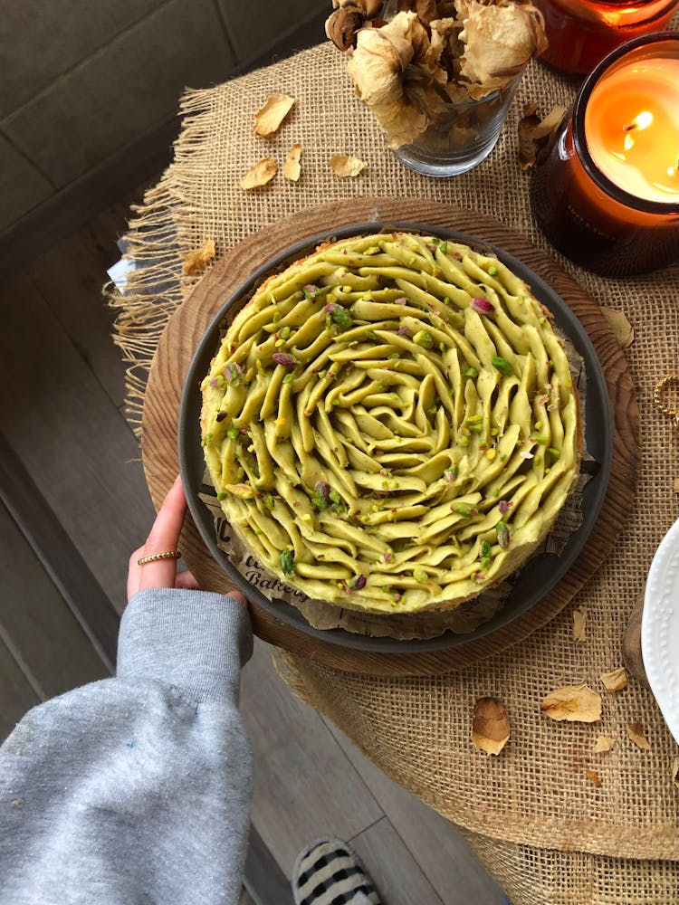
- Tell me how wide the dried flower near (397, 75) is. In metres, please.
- About 0.058 m.
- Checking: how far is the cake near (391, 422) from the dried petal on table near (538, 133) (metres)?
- ~0.211 m
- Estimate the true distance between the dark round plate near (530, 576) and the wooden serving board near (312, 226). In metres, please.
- Close to 0.230 m.
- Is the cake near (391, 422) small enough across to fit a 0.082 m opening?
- no
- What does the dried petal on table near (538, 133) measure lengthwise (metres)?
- Around 0.042 m long.
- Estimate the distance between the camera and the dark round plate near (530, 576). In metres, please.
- 0.619 m, roughly.
